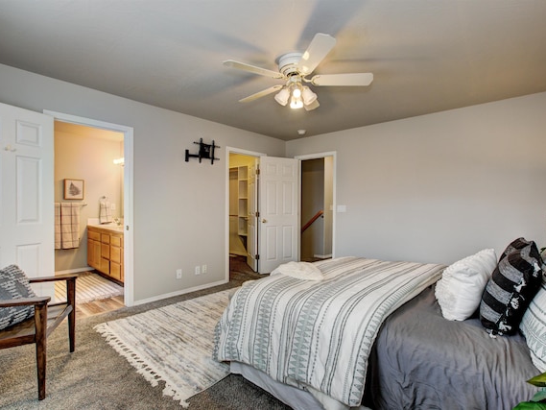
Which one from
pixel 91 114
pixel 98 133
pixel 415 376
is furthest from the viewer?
pixel 98 133

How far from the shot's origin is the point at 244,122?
13.7ft

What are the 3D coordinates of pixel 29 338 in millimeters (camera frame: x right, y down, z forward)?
(-1481, 811, 1714)

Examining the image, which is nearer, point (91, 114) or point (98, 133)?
point (91, 114)

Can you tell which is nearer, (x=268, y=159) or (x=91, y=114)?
(x=91, y=114)

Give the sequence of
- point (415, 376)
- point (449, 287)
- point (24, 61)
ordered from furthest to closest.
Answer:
1. point (24, 61)
2. point (449, 287)
3. point (415, 376)

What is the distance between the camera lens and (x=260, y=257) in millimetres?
4875

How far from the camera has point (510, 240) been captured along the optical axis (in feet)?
10.6

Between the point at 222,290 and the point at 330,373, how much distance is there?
2705 millimetres

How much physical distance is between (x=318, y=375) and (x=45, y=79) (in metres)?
3.51

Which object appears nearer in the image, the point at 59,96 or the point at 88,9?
the point at 88,9

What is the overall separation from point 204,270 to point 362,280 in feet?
8.74

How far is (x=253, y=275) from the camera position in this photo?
484 cm

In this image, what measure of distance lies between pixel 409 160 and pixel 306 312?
3140 millimetres

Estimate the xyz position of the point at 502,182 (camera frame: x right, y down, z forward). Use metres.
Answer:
(2.67, -0.26, 3.27)

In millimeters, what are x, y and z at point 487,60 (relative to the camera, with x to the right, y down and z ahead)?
(1795, -1202, 2351)

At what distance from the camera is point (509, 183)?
10.6ft

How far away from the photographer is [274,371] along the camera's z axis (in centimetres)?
166

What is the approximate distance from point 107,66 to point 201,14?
124cm

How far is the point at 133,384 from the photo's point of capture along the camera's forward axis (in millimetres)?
1916

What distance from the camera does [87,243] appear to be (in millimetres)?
5020

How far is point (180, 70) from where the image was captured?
8.48ft

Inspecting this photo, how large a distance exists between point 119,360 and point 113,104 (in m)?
2.66
